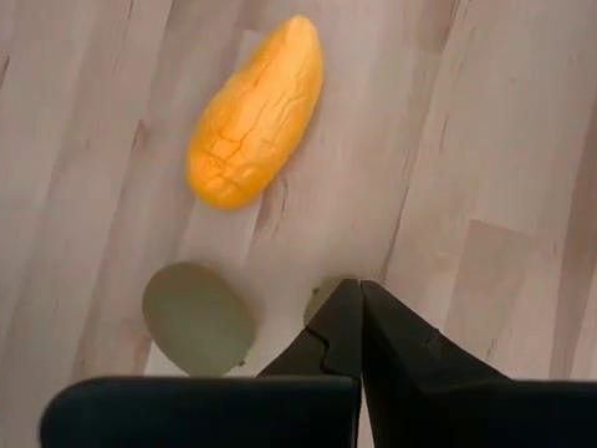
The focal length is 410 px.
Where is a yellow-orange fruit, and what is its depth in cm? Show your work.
Position in the image: (259, 111)
Edge pixels: (199, 193), (319, 41)
Size in the image = sqrt((319 - 199)^2 + (193 - 41)^2) = 194 px
True size ≈ 11.1 cm
Depth = focal length * true size / size in the image = 410 * 11.1 / 194 = 23.5 cm
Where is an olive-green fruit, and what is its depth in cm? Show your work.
Position in the image: (198, 317)
Edge pixels: (153, 276), (240, 362)
Size in the image = sqrt((240 - 153)^2 + (362 - 276)^2) = 122 px
True size ≈ 7.0 cm
Depth = focal length * true size / size in the image = 410 * 7.0 / 122 = 23.5 cm
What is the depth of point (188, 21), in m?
0.27
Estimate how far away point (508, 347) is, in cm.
27.1
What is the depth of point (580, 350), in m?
0.27
